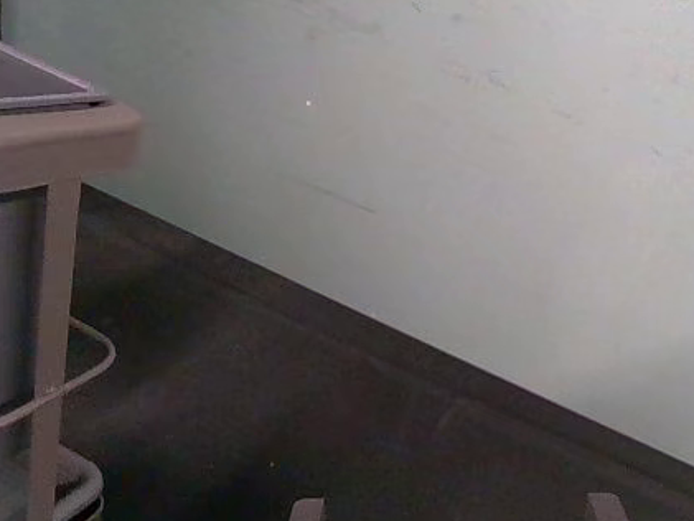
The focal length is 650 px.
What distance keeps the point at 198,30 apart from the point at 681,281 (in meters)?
0.597

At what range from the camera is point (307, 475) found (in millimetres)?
315

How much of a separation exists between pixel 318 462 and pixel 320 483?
0.045 ft

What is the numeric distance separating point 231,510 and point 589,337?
1.710ft

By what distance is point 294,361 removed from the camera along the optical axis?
1.278 feet

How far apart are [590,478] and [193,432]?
0.733 ft

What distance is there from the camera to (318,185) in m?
0.769

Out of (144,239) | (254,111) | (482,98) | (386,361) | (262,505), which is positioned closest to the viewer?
(262,505)

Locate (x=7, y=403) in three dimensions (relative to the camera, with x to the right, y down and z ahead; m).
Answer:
(-0.099, 0.042, 0.198)

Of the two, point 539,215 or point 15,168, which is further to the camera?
point 539,215

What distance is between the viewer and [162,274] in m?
0.436

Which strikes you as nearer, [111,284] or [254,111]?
[111,284]

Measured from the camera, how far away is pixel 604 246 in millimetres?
659

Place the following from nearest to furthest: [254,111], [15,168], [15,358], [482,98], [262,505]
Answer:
[15,168]
[15,358]
[262,505]
[482,98]
[254,111]

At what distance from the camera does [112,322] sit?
38.1cm

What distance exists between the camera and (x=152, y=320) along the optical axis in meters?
0.390

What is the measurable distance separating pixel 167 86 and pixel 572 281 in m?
0.525

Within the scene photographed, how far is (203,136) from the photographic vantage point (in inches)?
31.76

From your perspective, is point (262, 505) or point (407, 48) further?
point (407, 48)

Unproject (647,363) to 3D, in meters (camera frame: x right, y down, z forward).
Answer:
(0.330, 0.113, 0.682)

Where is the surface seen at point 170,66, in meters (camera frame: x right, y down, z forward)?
(-0.205, -0.228, 0.792)

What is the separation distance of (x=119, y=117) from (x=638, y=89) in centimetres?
55.3

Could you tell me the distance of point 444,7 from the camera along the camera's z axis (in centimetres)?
64.6
